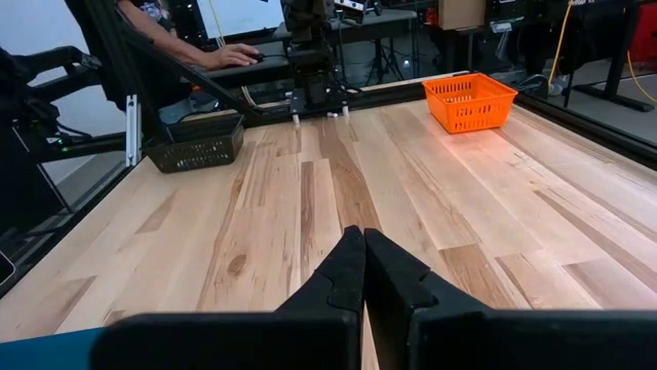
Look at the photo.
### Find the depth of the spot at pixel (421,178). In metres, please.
0.437

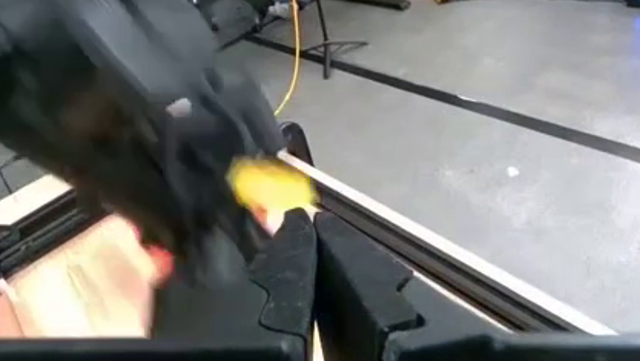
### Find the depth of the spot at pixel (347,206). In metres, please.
0.515

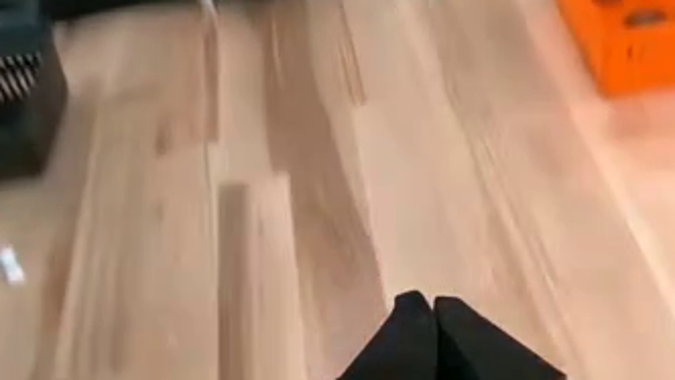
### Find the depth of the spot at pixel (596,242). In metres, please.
0.338

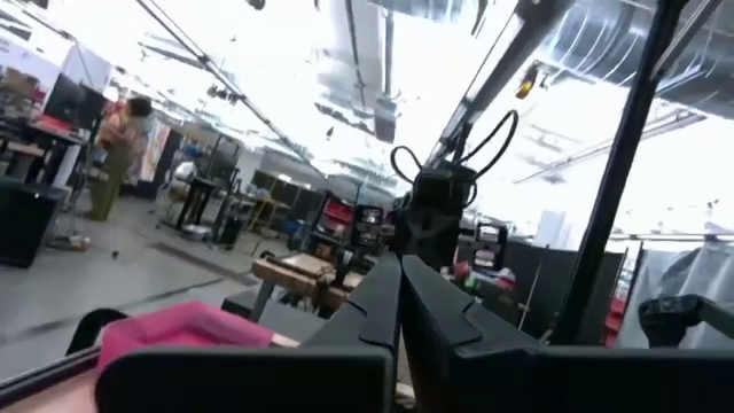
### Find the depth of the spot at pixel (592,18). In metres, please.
2.175

